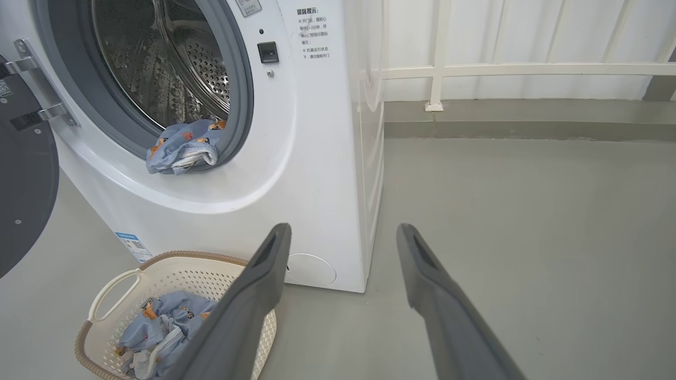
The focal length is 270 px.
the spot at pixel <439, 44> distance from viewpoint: 0.91 m.
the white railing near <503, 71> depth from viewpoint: 0.93 m.
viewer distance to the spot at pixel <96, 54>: 0.42 m.
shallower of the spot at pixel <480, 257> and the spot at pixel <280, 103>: The spot at pixel <280, 103>.
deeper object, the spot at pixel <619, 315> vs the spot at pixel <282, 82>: The spot at pixel <619, 315>.
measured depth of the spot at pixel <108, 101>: 0.43 m.
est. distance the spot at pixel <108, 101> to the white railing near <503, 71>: 1.13 m.
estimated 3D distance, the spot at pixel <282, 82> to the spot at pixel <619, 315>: 0.67 m.
